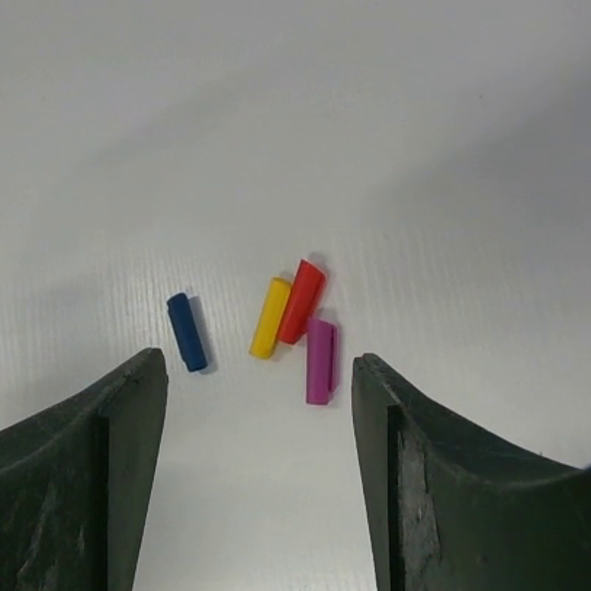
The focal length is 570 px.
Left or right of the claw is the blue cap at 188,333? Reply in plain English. Hmm, left.
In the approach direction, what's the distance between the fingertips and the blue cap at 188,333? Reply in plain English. Close to 9.6 centimetres.
